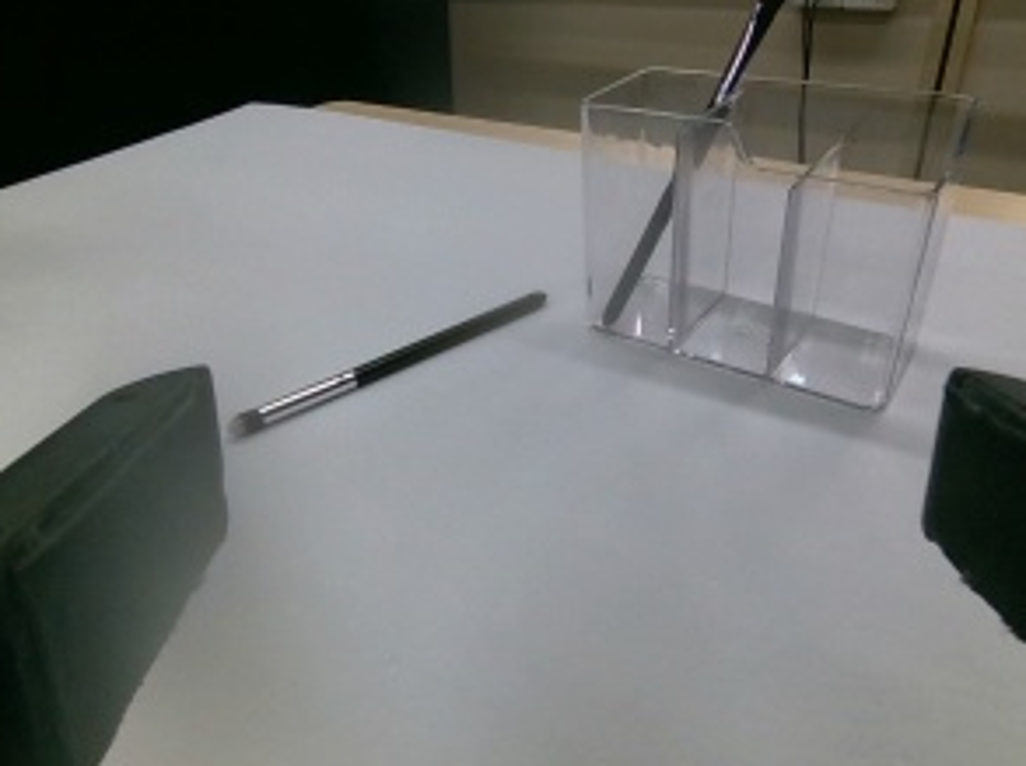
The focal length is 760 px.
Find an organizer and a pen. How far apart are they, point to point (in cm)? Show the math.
Organizer: at (768, 201), depth ~ 26.2 cm
Pen: at (253, 421), depth ~ 29.4 cm
Offset in the image plane ~ 20.4 cm
Depth offset = 29.4 - 26.2 = 3.2 cm
Distance = sqrt(offset in the image plane**2 + depth offset**2) = sqrt(20.4**2 + 3.2**2) = 20.6 cm
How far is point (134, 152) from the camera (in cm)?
62.0
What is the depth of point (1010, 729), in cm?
17.7
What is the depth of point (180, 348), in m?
0.352
